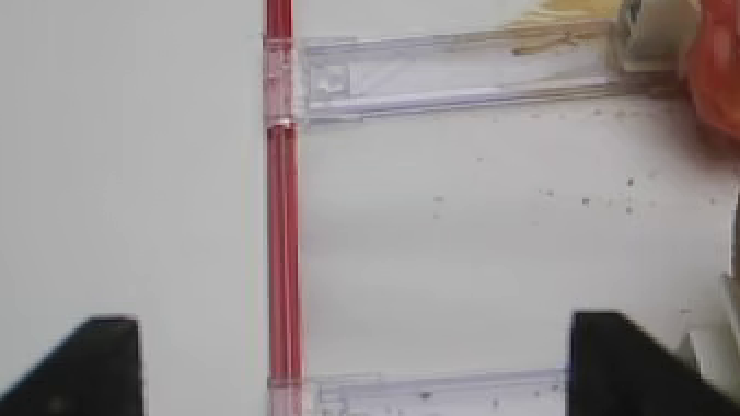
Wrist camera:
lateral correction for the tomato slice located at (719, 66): right
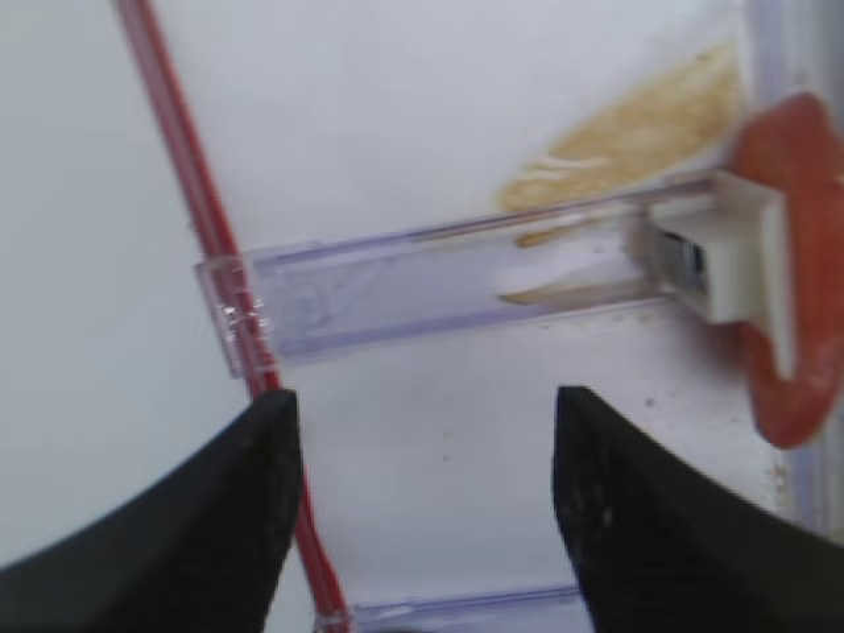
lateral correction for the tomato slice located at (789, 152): right
